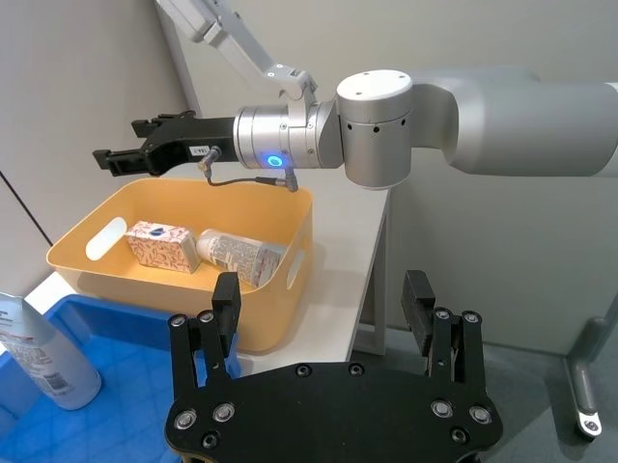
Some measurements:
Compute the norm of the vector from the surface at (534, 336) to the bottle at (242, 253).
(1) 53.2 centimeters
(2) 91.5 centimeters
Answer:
(2)
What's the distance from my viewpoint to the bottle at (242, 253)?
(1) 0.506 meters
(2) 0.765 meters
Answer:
(1)
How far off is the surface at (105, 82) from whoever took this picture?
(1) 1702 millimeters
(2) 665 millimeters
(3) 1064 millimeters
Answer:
(2)
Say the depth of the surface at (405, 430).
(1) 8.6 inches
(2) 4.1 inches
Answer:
(2)
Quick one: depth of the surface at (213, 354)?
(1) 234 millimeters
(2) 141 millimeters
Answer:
(2)
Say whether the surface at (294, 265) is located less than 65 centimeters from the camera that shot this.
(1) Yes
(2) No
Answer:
(1)
